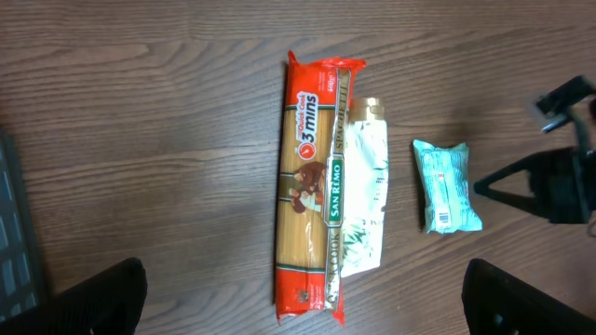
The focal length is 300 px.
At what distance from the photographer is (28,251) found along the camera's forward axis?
10.76 inches

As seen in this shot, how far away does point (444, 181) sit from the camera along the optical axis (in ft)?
1.277

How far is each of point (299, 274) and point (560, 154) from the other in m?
0.284

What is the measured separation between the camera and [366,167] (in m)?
0.348

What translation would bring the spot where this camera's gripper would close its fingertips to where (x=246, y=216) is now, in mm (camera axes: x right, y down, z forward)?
(-61, 23, 261)

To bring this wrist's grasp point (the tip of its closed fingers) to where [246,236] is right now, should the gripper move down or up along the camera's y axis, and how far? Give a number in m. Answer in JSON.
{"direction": "down", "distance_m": 0.047}

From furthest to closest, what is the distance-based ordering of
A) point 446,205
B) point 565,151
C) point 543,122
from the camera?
point 446,205
point 543,122
point 565,151

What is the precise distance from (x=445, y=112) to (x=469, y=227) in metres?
0.161

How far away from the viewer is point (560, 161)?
27.9cm

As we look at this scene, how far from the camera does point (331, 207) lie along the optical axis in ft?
1.086

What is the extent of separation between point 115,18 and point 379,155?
326mm

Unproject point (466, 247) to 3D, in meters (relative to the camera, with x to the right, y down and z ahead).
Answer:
(0.239, 0.113, 0.431)

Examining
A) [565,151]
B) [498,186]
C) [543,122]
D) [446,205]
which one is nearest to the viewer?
[565,151]

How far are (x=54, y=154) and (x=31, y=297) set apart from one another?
5.38 inches

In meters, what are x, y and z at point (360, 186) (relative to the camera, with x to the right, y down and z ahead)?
(0.071, 0.021, 0.349)

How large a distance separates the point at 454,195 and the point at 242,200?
271 millimetres

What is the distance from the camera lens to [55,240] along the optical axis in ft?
1.014

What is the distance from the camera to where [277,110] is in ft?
1.197

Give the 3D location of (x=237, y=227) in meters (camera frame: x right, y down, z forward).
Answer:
(-0.073, 0.069, 0.354)

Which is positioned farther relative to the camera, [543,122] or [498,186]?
[498,186]

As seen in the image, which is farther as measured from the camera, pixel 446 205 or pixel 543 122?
pixel 446 205

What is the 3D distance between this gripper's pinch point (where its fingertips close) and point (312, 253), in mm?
248

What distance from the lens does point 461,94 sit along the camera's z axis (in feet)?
1.406

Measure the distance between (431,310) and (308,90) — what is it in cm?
34.2

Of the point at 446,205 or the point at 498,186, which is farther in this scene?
the point at 498,186

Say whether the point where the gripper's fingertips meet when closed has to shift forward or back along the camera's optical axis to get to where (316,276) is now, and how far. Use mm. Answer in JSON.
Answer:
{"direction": "forward", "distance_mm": 238}

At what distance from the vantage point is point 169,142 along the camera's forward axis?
33.6cm
